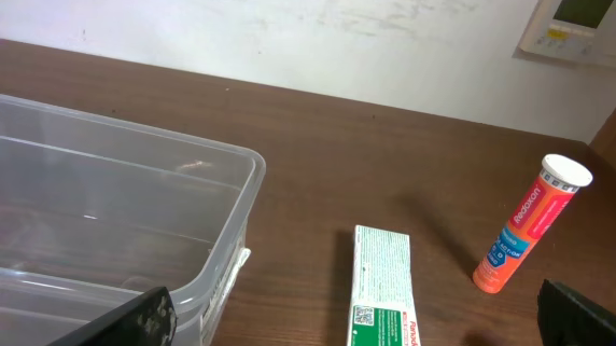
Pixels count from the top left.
The distance separating the container at <127, 195> from the fingertips is 247 mm.
The distance separating the green-and-white box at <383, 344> from the fingertips is 156 mm.
The distance separating the orange tube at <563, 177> from the fingertips is 217 mm.
